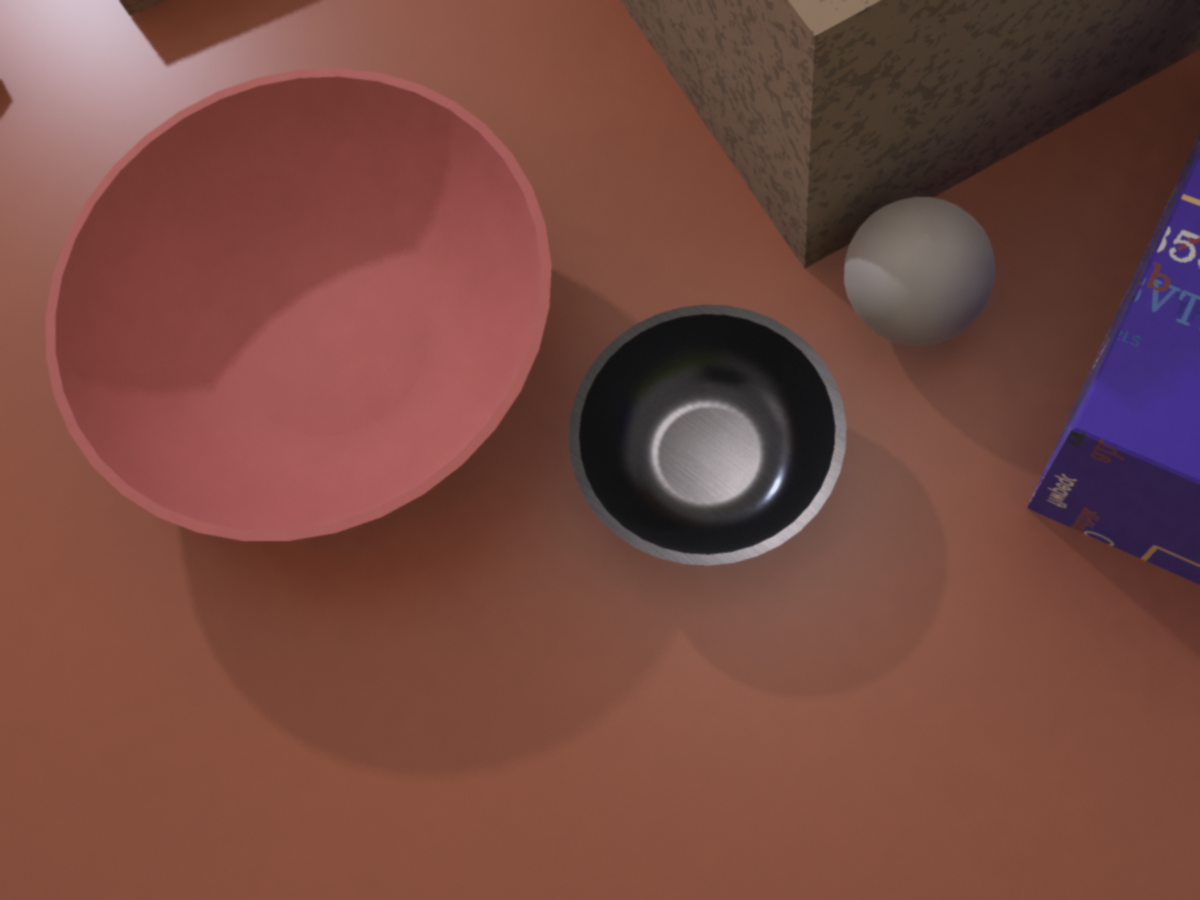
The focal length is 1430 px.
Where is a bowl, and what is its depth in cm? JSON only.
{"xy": [707, 434], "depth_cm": 42.3}
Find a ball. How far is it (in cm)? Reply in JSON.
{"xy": [919, 271], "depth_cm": 39.3}
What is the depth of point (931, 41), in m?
0.359
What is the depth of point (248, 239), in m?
0.458
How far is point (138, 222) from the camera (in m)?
0.441
